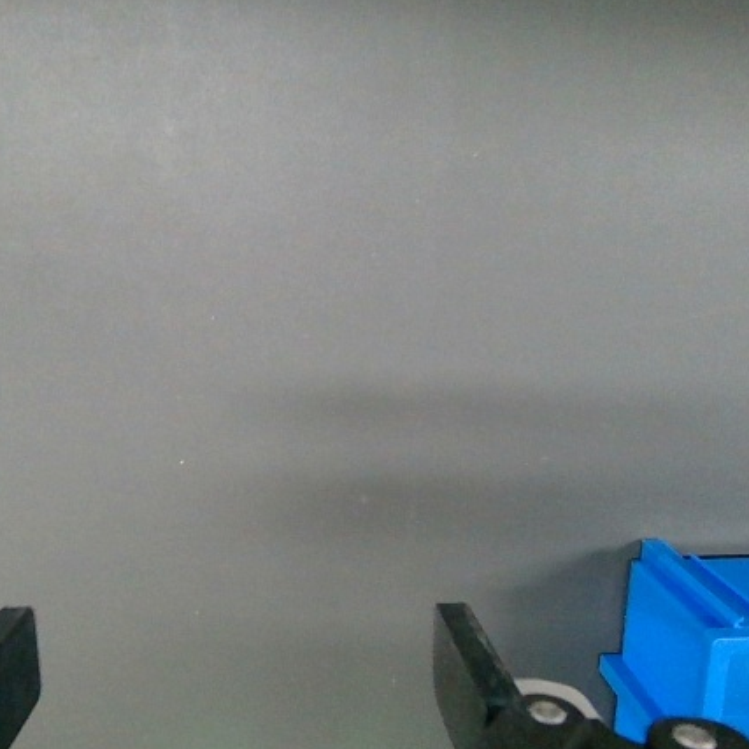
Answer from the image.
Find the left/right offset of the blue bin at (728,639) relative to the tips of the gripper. 0.313 meters to the right.
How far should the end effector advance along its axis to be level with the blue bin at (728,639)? Roughly 0.282 meters.
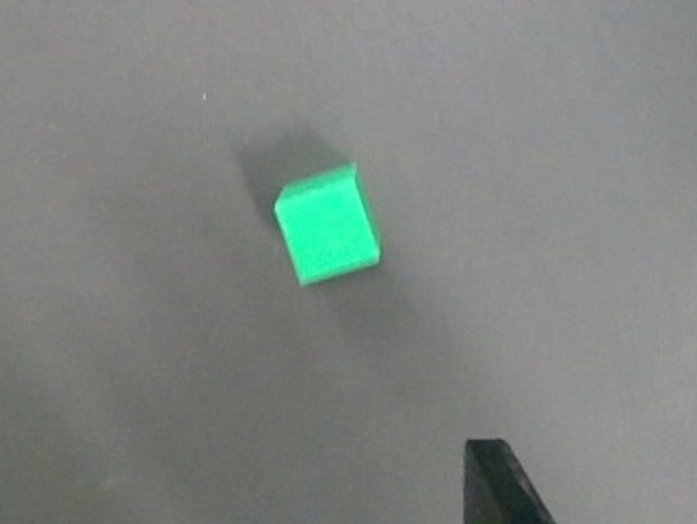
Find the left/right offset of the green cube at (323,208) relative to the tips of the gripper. 0.030 meters to the right.
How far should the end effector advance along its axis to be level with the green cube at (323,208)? Roughly 0.184 meters.
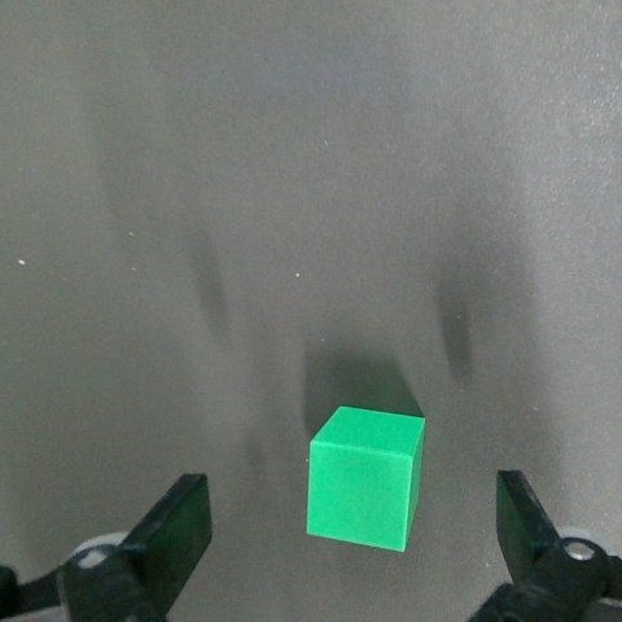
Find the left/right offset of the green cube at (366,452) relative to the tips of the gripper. 0.004 meters to the right.
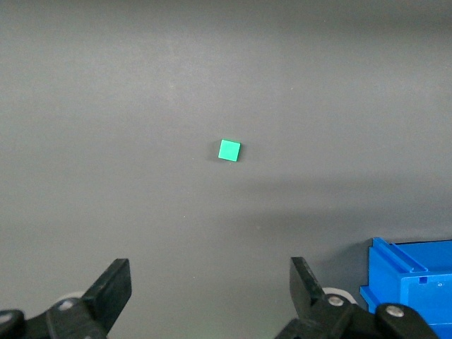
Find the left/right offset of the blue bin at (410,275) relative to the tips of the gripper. 0.313 meters to the right.
